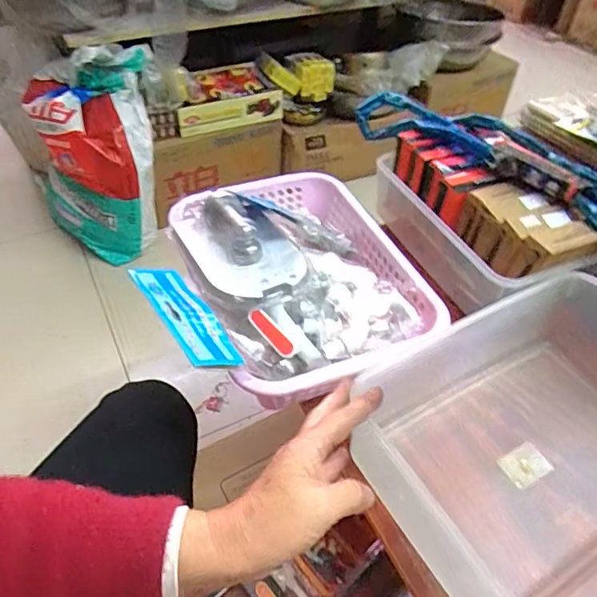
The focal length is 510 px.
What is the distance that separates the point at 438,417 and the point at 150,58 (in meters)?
1.183

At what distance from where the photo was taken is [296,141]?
59.01 inches

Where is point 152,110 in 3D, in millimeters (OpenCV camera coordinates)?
(-358, -462, 1244)

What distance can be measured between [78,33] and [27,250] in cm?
57.3

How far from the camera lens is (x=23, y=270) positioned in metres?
1.377

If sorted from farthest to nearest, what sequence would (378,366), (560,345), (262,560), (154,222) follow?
1. (154,222)
2. (560,345)
3. (378,366)
4. (262,560)

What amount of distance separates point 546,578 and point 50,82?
1.362 m

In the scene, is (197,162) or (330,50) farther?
(330,50)

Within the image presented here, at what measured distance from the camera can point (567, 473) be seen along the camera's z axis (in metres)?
0.470

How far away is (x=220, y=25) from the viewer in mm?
1296

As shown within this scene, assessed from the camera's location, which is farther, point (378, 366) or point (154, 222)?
point (154, 222)

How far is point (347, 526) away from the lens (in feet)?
1.963

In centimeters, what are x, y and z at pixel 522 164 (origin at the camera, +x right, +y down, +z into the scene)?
(25.9, -15.5, 58.7)

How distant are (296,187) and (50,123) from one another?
0.756 meters

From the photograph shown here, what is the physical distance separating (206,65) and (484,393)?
1305mm

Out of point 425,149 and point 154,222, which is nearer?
point 425,149

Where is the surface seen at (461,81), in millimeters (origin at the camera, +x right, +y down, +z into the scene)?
(560, -747, 1746)

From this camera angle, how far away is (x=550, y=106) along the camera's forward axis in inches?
28.27

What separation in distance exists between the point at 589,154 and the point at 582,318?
0.235 metres

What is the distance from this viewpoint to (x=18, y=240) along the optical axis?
137.3 cm

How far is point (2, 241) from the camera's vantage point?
1374 mm

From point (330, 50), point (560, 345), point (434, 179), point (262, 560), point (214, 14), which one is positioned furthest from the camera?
point (330, 50)

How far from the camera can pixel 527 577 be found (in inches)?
15.82
